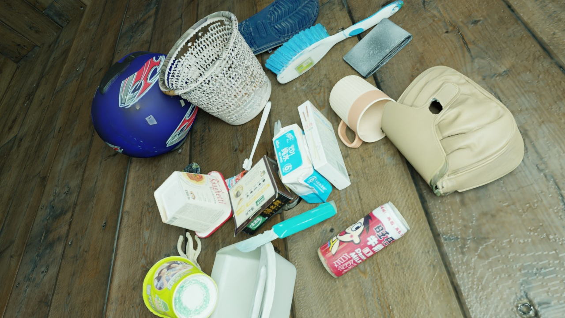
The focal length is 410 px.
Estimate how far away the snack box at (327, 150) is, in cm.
72.6
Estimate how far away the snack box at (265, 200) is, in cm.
75.4
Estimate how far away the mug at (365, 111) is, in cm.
72.5
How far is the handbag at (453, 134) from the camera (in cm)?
59.4
